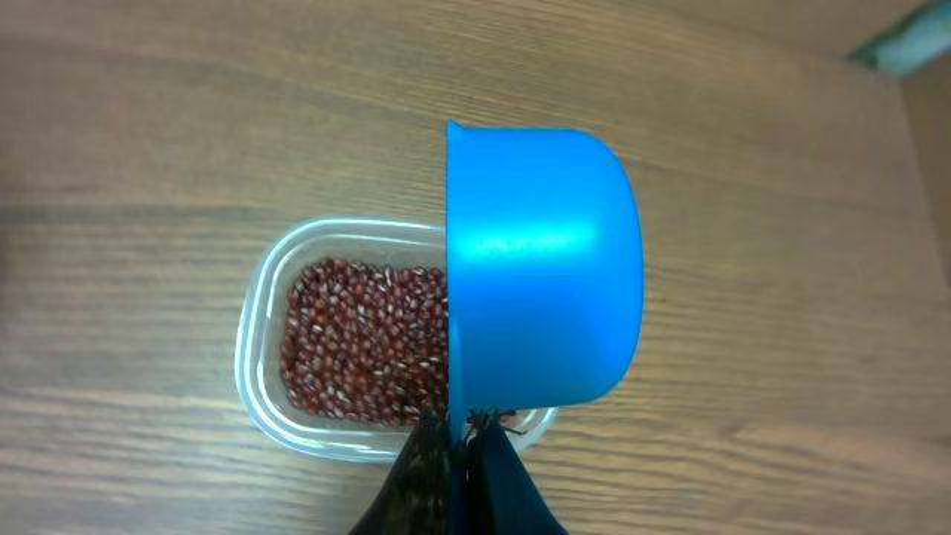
Would a ruler show the scoop at (x=543, y=225) as wider than 4 inches?
Answer: no
Length of the scoop at (x=543, y=225)?
Answer: about 2.8 inches
